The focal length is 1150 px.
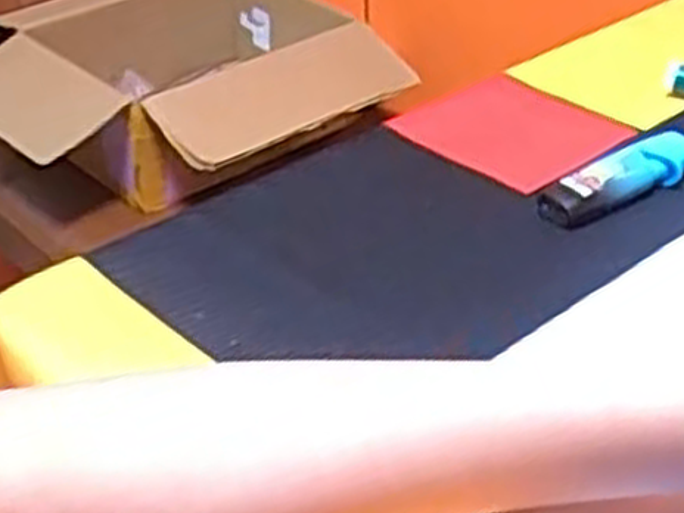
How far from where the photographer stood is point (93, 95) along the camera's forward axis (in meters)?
1.024

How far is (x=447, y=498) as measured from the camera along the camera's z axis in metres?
0.319

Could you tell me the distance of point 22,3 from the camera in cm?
127.8

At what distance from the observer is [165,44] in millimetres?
1318

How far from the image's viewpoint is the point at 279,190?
1.731ft

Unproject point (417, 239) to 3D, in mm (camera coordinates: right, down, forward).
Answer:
(32, -7, 489)

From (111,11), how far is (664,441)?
106.6 centimetres

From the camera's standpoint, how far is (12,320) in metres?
0.465

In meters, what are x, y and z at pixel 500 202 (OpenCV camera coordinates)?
(0.070, -0.024, 0.509)

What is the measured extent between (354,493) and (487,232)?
0.198 m

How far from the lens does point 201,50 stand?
132.5cm

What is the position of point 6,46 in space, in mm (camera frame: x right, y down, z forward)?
(-339, -212, 1160)

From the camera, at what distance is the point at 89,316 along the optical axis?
1.539 feet

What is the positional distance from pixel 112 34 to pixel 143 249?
34.04 inches

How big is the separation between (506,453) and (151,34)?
3.487 feet

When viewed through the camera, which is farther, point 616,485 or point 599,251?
point 599,251

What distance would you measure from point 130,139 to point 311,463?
804 millimetres

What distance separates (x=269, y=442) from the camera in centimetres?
31.9

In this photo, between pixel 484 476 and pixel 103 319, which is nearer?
pixel 484 476

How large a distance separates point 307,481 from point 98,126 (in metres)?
0.756
